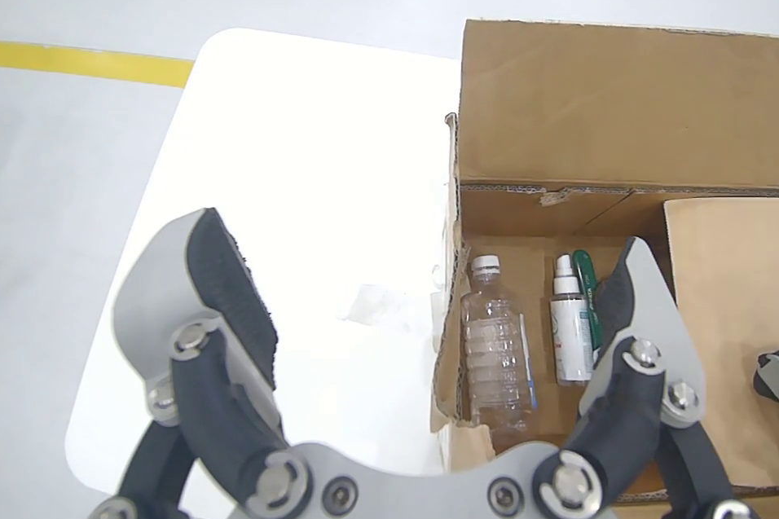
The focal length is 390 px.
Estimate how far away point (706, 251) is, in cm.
32.3
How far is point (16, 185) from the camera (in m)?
1.089
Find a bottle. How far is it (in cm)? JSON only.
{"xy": [569, 312], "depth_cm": 41.5}
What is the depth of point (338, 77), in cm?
52.2
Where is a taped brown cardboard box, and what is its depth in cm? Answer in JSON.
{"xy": [591, 136], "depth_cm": 29.8}
